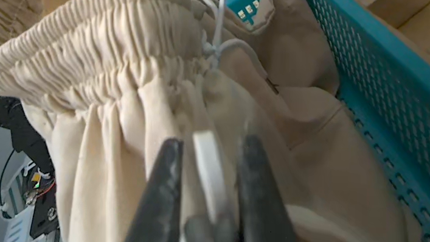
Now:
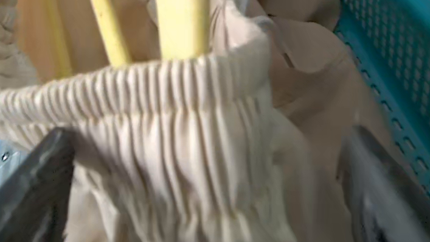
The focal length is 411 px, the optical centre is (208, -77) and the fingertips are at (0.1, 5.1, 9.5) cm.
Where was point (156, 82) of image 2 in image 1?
out of view
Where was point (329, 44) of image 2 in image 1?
[324, 101]
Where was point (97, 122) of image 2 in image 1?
[73, 31]
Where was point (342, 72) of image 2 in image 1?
[336, 124]
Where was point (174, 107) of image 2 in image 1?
[113, 5]
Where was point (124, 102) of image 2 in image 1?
[87, 10]
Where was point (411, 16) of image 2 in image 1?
[387, 61]
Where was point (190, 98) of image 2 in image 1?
out of view
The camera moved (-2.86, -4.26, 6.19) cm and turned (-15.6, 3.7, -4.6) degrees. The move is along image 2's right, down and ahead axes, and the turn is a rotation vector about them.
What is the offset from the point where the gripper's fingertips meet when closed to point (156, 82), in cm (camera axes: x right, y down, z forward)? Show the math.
Match in image 1: out of view, so can't triangulate
Depth by eye ≈ 8.2 cm
Right of the camera ≈ -1.0 cm
Down from the camera ≈ 2.9 cm
From the fingertips = (right, down, depth) − fingertips = (-1.0, 2.9, 8.2) − (0.1, 5.1, 9.5) = (-1.1, -2.2, -1.3) cm
Would closing now pinch that exact spot? no
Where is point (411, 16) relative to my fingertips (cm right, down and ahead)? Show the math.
Match in image 1: (387, 61)
Lens distortion: small
With the camera's turn undone = (387, 61) rotated by (15.6, -3.7, 4.6) degrees = (341, -46)
Disparity in x = 341 − 411 = -70 px
Pixels from centre = 341 − 208 = 133 px
Depth = (focal length × move right − pixels from centre × move ahead) ÷ disparity = (411 × (-2.86) − 133 × 6.19) ÷ (-70) = (-1175.46 − 823.27) ÷ (-70) = -1998.73 ÷ (-70) = 28.6 cm
Right of the camera ≈ 14.2 cm
Down from the camera ≈ 6.1 cm
From the fingertips = (right, down, depth) − fingertips = (14.2, 6.1, 28.6) − (0.1, 5.1, 9.5) = (14.1, 1.0, 19.1) cm
Would closing now pinch that exact spot? no
